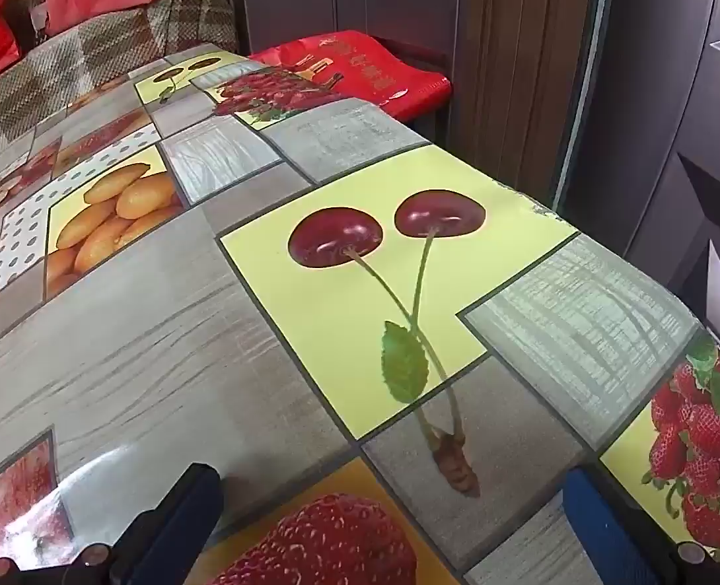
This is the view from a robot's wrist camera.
The spot at x=482, y=560 and the spot at x=118, y=435 differ in depth, and the closer of them is the spot at x=482, y=560.
The z-distance from the camera to the spot at x=213, y=82 is 35 cm.
The image puts the spot at x=483, y=344 at a depth of 13 cm.
The distance from the camera to the spot at x=376, y=398 is 12 cm.
The estimated depth of the spot at x=543, y=555 from the camera is 8 cm.
The range from the camera to the spot at x=220, y=346 is 14 cm.
